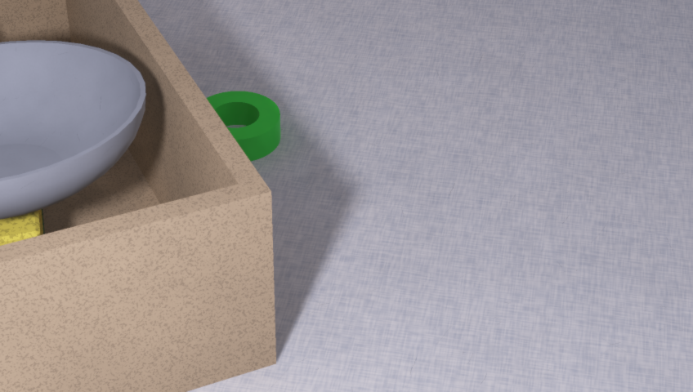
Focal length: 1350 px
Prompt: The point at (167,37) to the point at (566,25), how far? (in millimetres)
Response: 312

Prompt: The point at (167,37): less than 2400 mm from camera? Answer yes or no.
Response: Yes.

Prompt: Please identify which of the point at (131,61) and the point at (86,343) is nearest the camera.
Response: point at (86,343)

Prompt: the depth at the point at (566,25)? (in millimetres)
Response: 1057

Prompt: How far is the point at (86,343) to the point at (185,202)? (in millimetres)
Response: 89

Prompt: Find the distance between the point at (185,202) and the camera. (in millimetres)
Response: 672

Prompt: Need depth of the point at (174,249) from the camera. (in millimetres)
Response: 673

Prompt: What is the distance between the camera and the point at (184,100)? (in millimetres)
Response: 745

